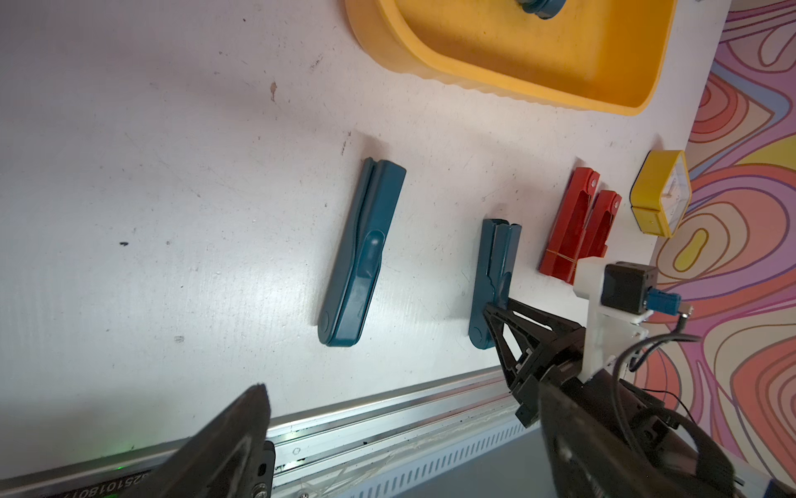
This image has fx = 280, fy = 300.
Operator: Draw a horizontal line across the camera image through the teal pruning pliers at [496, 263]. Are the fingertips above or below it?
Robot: Below
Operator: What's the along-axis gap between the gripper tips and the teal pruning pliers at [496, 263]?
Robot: 19.4 cm
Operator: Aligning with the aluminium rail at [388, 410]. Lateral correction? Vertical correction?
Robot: 1.1 cm to the left, 19.5 cm down
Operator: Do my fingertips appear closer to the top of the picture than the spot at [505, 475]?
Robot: Yes
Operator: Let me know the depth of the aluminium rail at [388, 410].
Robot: 29.8 cm
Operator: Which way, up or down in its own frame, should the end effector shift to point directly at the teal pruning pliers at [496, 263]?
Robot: Down
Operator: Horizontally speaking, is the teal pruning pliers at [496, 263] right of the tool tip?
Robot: Yes
